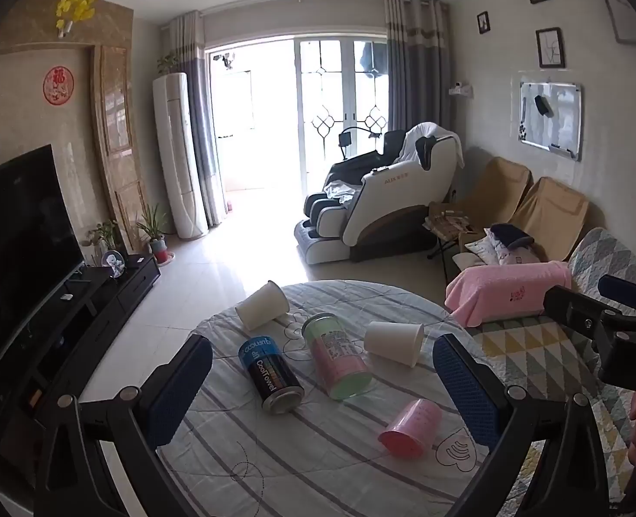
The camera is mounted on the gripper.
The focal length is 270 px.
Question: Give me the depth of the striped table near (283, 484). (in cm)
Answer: 24 cm from the camera.

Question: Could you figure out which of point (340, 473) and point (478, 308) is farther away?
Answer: I'd go with point (478, 308).

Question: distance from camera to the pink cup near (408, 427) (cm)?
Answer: I'd estimate 25 cm.

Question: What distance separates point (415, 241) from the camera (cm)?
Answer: Somewhere near 209 cm.

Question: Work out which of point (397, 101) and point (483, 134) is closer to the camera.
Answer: Looks like point (483, 134).

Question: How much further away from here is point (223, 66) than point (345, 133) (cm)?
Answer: Just about 47 cm.

